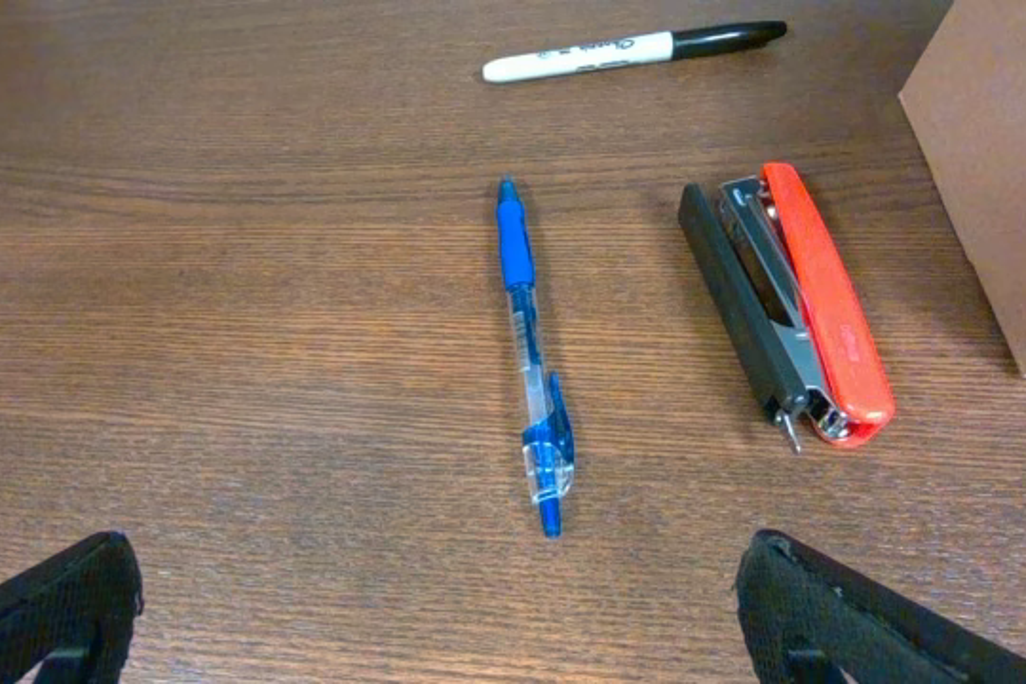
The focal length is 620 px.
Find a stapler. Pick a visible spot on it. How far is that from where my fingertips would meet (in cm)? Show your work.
Where the fingertips would meet: at (440, 561), depth ≈ 9.5 cm
Stapler: at (759, 238), depth ≈ 20.9 cm
Forward = object depth - fingertip depth = 20.9 - 9.5 = 11.4 cm
Right of the fingertips ≈ 10.8 cm
Down from the fingertips ≈ -6.9 cm
Straight-line distance = sqrt(forward^2 + right^2 + down^2) = sqrt(11.4^2 + 10.8^2 + (-6.9)^2) = 17.2 cm
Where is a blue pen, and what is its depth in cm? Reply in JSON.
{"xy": [548, 447], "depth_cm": 19.3}
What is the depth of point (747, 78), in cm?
27.5
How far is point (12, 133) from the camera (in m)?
0.336
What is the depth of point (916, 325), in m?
0.205
